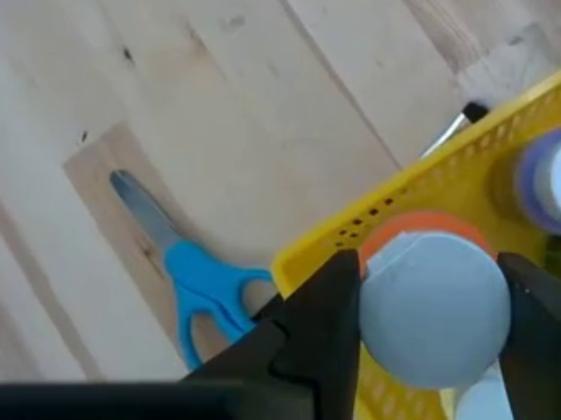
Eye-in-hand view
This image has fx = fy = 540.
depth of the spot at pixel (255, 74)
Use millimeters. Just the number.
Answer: 257
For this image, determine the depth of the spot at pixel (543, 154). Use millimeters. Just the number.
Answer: 149
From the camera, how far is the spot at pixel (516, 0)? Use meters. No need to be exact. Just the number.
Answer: 0.23
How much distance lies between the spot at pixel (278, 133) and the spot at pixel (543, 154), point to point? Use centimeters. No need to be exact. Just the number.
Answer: 13
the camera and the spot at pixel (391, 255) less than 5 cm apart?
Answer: No.
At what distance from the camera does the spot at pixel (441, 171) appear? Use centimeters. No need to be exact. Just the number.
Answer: 20
